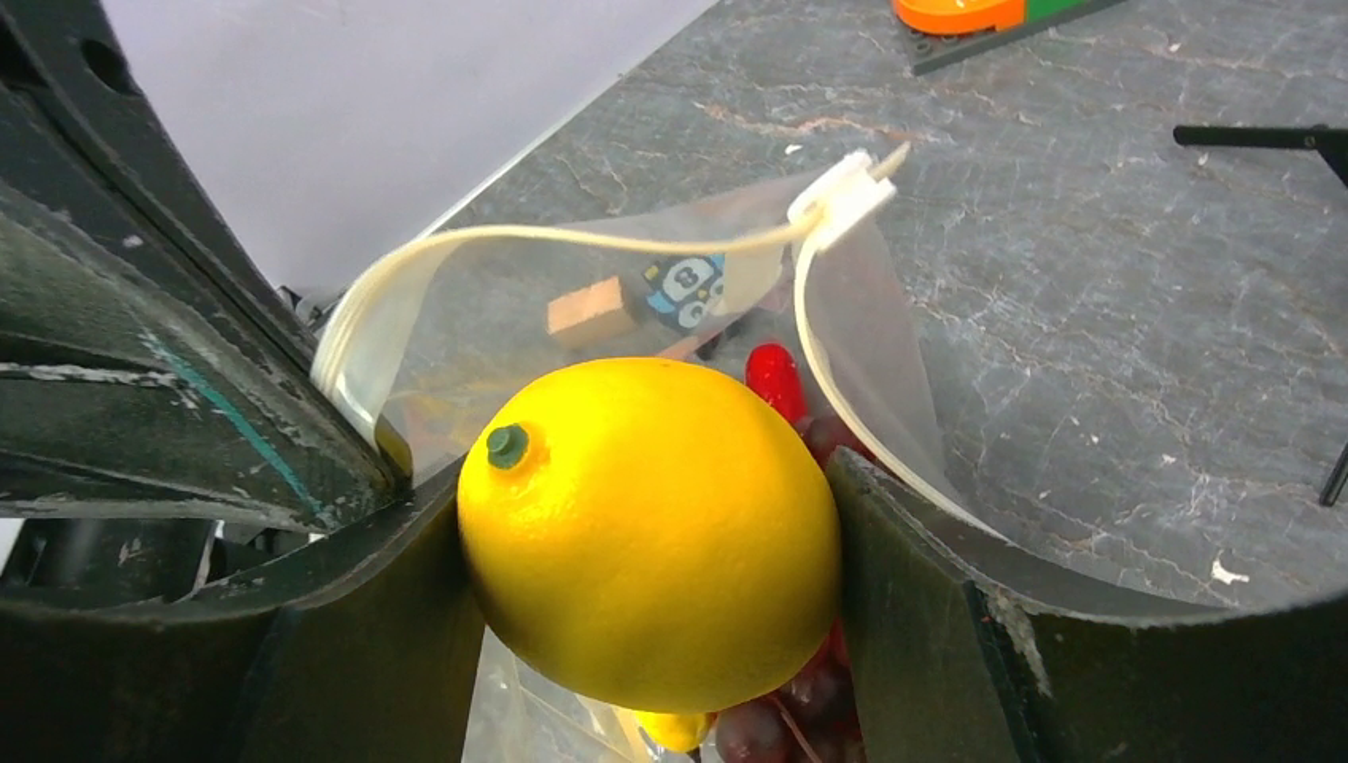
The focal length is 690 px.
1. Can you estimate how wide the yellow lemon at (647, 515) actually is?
Somewhere near 60 millimeters.
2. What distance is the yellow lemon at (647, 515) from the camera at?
Somewhere near 97 millimeters.
